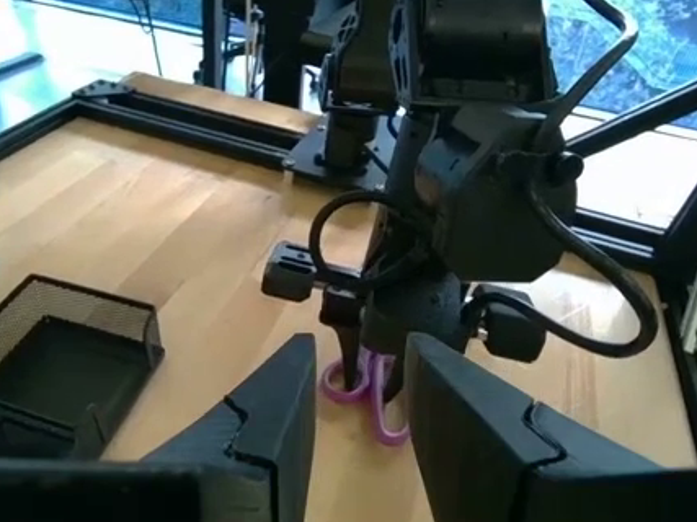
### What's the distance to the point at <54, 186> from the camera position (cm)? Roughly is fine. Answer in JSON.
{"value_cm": 55}

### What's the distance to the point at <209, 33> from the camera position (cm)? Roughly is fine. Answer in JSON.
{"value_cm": 225}

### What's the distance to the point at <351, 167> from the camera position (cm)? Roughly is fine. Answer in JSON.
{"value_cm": 62}

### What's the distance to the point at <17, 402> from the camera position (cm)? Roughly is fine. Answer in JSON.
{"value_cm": 34}

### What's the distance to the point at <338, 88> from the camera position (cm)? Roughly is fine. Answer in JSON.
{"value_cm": 55}

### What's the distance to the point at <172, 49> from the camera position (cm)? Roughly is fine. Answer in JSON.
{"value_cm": 332}

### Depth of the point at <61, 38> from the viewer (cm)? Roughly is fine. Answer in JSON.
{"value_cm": 336}

